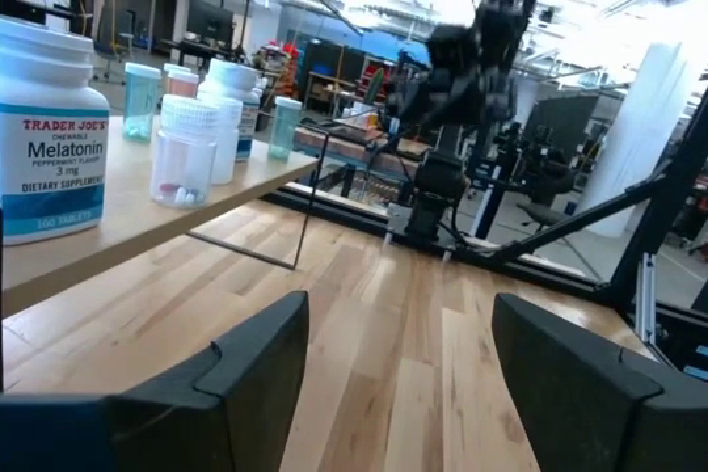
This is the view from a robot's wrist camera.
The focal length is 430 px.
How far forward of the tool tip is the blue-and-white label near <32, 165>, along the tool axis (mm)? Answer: 64 mm
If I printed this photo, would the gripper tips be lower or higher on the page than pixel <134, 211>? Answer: lower
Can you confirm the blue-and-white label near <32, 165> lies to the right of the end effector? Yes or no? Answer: no
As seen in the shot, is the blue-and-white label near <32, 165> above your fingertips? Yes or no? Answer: yes
